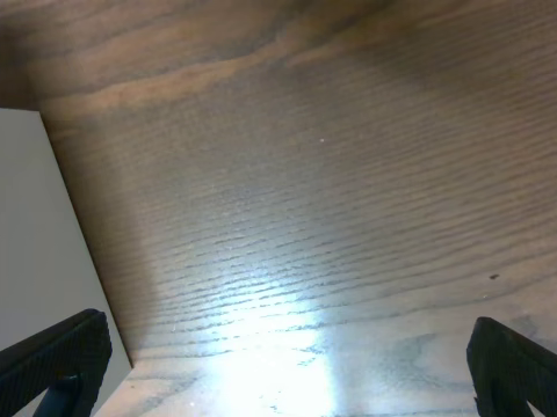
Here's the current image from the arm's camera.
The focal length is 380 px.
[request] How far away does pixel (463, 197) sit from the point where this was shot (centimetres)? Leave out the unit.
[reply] 21.8
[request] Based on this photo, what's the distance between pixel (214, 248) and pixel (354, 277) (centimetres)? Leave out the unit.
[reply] 9.1
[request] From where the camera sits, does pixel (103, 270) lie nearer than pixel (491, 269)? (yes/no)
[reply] No.
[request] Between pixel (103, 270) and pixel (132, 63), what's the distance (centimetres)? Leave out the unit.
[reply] 13.7
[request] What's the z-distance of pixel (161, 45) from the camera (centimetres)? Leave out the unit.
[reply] 22.5
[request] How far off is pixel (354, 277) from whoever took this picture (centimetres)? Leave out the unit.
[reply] 23.5
